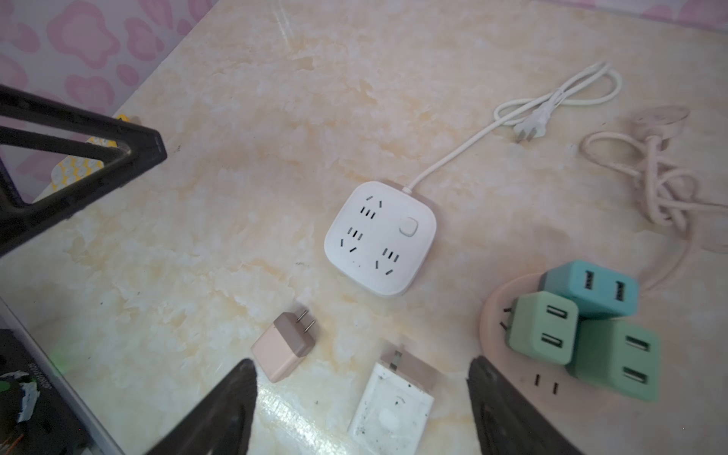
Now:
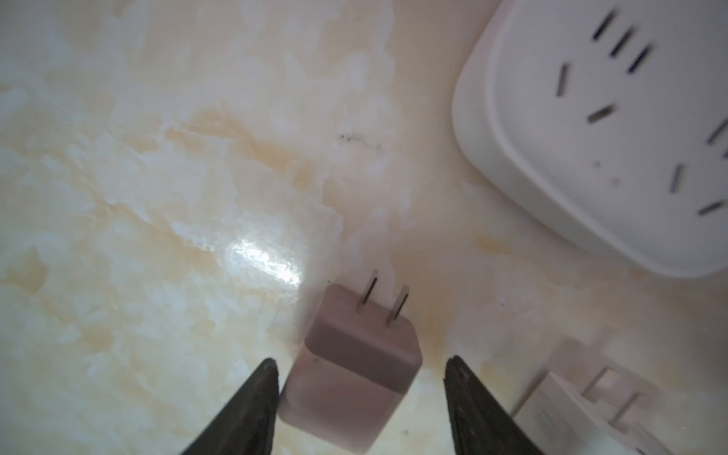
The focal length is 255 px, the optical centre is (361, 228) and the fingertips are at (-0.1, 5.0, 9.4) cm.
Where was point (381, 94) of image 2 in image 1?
[310, 249]
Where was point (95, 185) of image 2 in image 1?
[213, 284]
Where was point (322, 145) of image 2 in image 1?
[290, 266]
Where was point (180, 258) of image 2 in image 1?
[234, 310]
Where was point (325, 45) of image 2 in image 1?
[294, 237]
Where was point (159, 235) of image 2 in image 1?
[229, 301]
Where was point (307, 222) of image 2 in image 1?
[282, 293]
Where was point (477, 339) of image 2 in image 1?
[347, 343]
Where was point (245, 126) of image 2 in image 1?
[266, 262]
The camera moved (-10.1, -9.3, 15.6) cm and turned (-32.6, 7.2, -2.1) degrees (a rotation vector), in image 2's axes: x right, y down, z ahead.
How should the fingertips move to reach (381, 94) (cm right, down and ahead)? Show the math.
Same point in image 1: (310, 249)
Lens distortion: small
Corrected for the turn = (310, 249) rotated by (32.6, -7.2, 2.1) degrees = (268, 88)
Disparity in x = 268 - 381 = -113 px
Pixels from centre = 268 - 361 = -93 px
Depth = (focal length * move right - pixels from centre * move ahead) / disparity = (255 * (-10.1) - (-93) * 15.6) / (-113) = (-2575.5 - (-1450.8)) / (-113) = -1124.7 / (-113) = 10.0 cm
Right of the camera: about 0.8 cm
Down from the camera: about -4.9 cm
From the fingertips = (right, down, depth) - fingertips = (0.8, -4.9, 10.0) - (-0.1, 5.0, 9.4) = (0.9, -9.9, 0.6) cm
Is that point where the fingertips would close? no
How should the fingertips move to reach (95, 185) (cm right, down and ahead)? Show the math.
Same point in image 1: (213, 284)
Lens distortion: small, but non-square pixels can throw off triangulation
Depth: about 10.3 cm
Right of the camera = (x - centre x) * depth / focal length = (95 - 361) * 10.3 / 255 = -10.7 cm
Down from the camera = (y - centre y) * depth / focal length = (185 - 228) * 10.3 / 255 = -1.7 cm
From the fingertips = (right, down, depth) - fingertips = (-10.7, -1.7, 10.3) - (-0.1, 5.0, 9.4) = (-10.6, -6.7, 0.9) cm
Is that point where the fingertips would close? no
